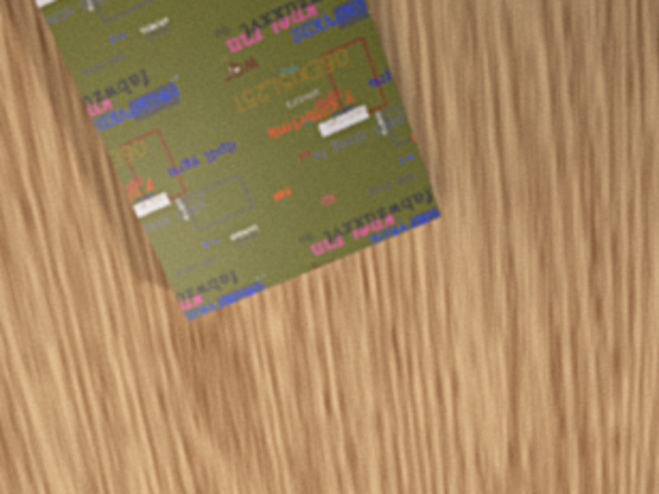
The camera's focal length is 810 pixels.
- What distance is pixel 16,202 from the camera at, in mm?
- Roughly 365 mm from the viewpoint.
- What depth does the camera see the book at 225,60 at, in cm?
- I'd estimate 33.4 cm.
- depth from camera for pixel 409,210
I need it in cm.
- About 35.4 cm from the camera.
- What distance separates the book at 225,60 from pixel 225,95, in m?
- approx 0.013 m
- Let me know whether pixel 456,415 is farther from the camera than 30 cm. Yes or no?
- yes
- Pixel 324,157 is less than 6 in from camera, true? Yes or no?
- no
